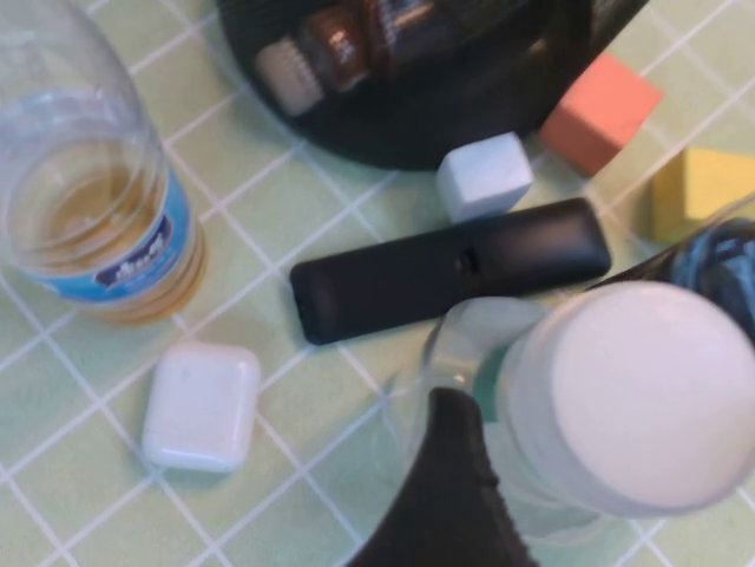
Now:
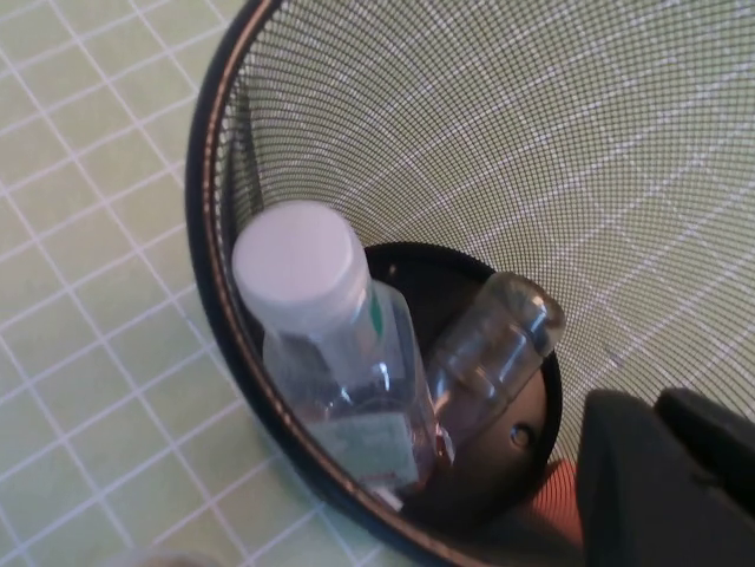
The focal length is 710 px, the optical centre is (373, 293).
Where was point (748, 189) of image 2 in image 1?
out of view
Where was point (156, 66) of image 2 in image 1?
out of view
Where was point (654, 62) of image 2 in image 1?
out of view
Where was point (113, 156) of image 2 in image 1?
out of view
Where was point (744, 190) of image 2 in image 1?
out of view
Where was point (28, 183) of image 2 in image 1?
out of view
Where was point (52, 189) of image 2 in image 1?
out of view
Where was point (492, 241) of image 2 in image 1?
out of view
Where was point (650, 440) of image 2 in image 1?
on the gripper
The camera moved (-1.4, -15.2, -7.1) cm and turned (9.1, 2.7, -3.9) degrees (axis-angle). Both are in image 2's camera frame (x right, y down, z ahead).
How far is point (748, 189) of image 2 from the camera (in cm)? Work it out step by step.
In image 1: out of view, so can't triangulate
Estimated depth: about 52.9 cm
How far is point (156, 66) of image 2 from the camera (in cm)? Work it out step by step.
In image 1: out of view, so can't triangulate
Estimated depth: about 50.6 cm
